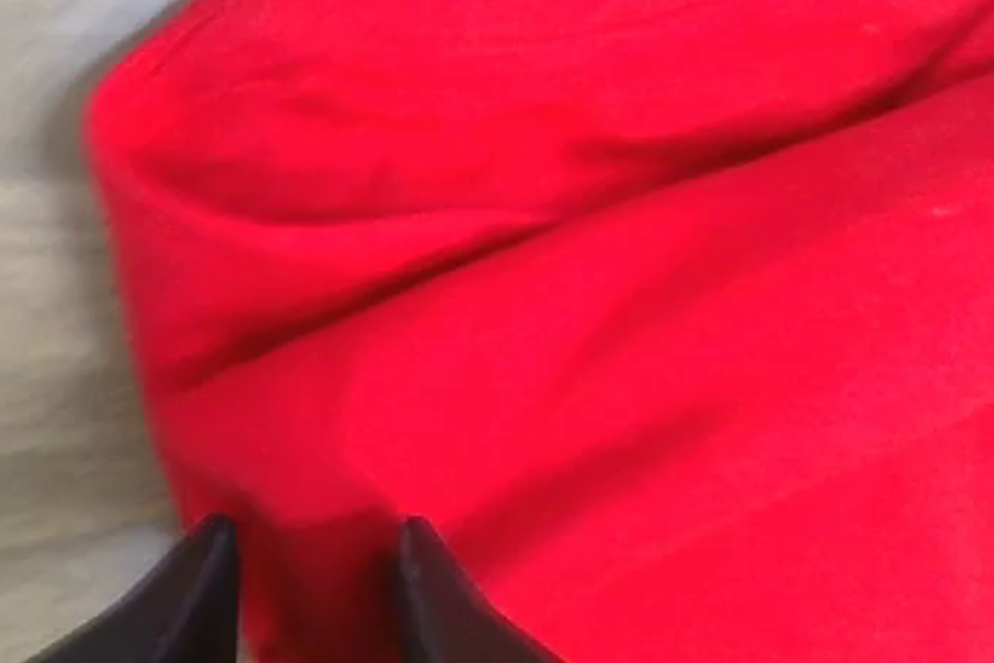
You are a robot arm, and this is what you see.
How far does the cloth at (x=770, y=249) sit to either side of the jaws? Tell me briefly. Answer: From here, 7.4 cm to the right.
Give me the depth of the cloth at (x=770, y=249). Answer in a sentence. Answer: Its depth is about 18.5 cm.
